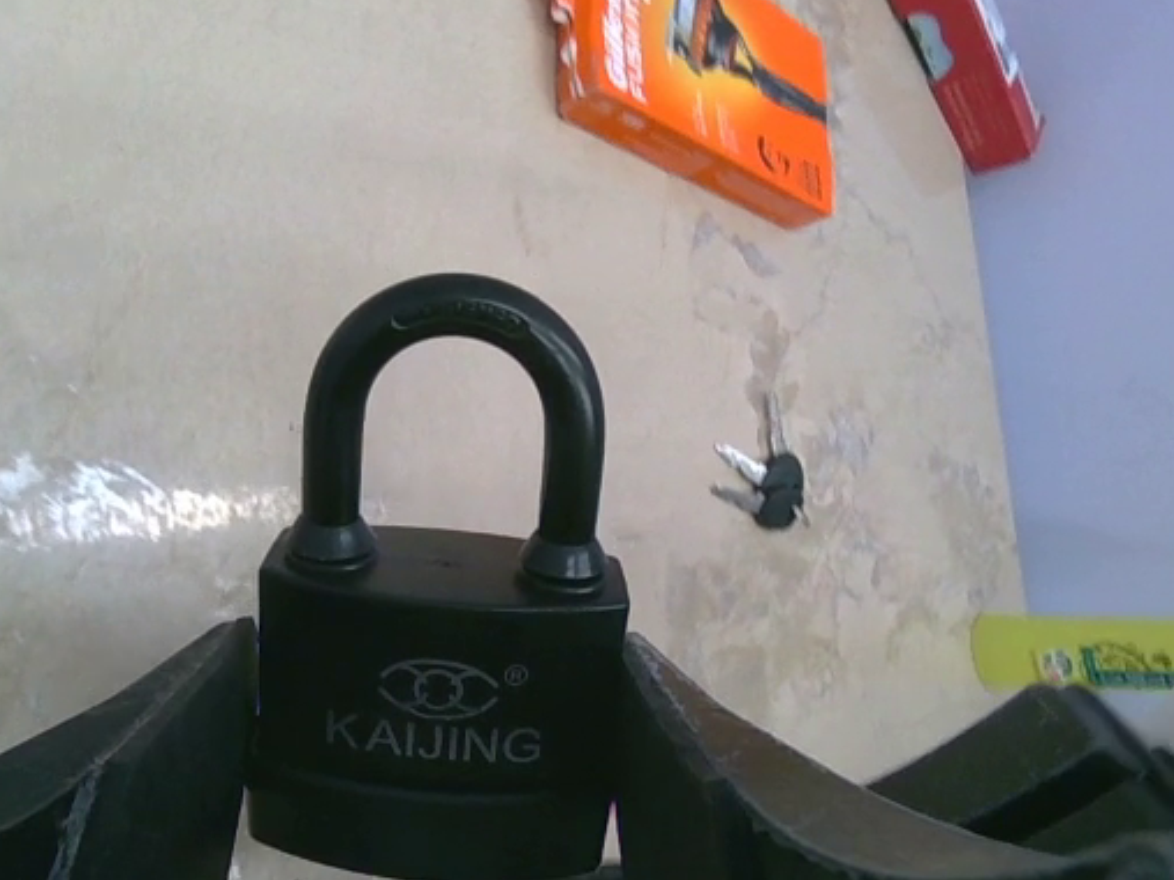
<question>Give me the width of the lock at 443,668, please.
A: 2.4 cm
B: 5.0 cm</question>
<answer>B: 5.0 cm</answer>
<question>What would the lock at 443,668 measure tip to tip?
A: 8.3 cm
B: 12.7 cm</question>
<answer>A: 8.3 cm</answer>
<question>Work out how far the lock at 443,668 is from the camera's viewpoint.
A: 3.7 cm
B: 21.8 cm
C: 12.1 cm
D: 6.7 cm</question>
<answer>C: 12.1 cm</answer>
